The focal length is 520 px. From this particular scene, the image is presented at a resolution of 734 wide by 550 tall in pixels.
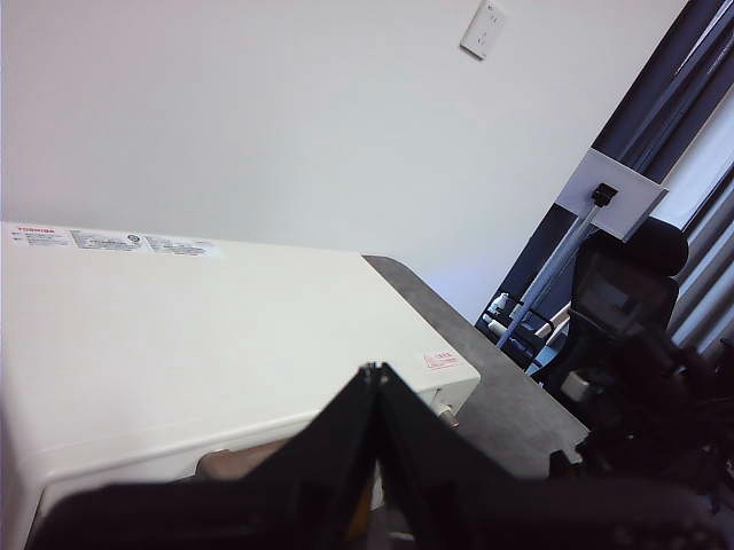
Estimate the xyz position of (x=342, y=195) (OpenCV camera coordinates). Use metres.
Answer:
(-0.063, -0.151, 0.970)

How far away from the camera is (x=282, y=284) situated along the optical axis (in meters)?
0.44

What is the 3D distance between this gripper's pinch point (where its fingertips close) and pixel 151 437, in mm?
176

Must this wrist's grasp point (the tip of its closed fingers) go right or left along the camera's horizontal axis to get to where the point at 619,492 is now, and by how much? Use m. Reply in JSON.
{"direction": "right", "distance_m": 0.025}

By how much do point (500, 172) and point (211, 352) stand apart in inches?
42.58

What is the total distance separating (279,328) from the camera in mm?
383

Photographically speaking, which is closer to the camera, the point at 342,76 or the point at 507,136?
the point at 342,76

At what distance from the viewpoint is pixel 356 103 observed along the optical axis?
86.1 cm

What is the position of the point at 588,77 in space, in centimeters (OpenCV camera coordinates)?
(51.9, -48.5, 127.7)

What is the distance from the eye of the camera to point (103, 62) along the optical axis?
1.965 feet

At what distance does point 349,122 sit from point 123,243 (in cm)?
56.0

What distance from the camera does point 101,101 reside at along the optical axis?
62.1 centimetres

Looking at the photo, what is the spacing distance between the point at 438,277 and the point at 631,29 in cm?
76.7

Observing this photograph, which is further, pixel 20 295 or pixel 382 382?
pixel 20 295

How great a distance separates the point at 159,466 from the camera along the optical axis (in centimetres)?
25.6

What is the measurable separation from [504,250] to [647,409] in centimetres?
116.5

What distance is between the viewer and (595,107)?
4.518 feet

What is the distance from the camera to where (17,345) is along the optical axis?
0.26 meters

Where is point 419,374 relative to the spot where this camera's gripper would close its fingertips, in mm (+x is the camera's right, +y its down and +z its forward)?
(34, 51, 302)

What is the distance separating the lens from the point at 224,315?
365mm

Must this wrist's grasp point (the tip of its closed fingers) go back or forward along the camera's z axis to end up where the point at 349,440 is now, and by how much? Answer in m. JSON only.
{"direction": "back", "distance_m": 0.033}

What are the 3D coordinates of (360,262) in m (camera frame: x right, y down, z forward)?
(-0.017, -0.014, 0.565)

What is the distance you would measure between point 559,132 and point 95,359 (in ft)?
4.25

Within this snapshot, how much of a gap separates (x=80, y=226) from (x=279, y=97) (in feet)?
1.06

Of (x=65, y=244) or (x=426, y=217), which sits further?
(x=426, y=217)

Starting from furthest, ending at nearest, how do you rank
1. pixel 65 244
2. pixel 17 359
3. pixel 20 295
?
pixel 65 244 > pixel 20 295 > pixel 17 359

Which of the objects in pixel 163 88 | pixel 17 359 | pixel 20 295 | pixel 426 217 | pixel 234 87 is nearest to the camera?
pixel 17 359
